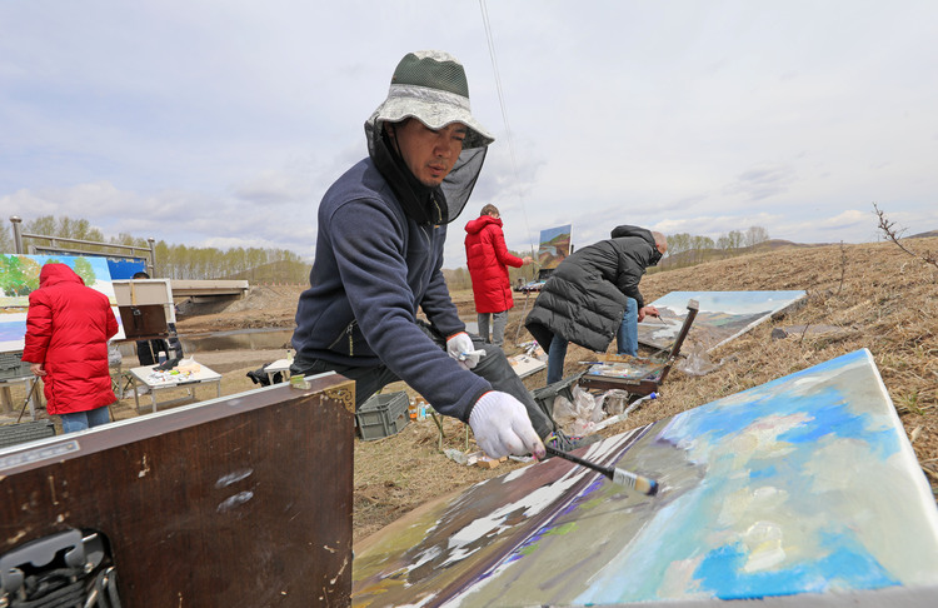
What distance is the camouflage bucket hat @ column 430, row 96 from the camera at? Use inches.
~50.5 inches.
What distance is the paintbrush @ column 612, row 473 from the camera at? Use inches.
~42.8 inches.
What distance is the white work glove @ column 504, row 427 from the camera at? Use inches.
~43.1 inches.
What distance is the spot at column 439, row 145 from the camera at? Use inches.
~52.9 inches.
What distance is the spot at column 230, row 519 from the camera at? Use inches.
~35.4 inches.
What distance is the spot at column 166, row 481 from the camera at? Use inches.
~32.6 inches.
